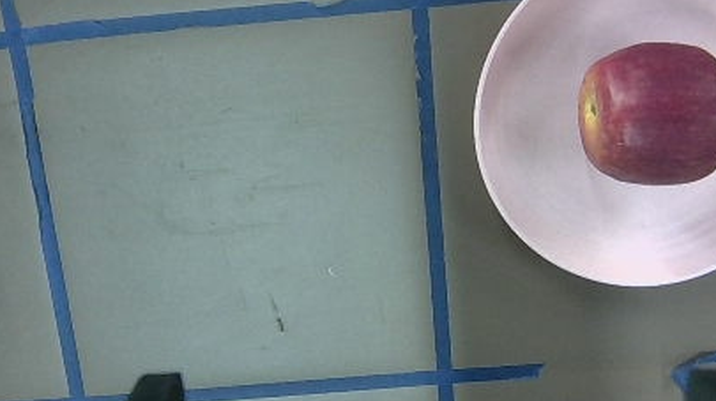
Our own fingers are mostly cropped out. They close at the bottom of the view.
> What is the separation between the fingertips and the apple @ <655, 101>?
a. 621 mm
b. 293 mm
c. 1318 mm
b.
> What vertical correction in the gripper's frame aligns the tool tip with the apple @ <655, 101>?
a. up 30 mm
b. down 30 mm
a.
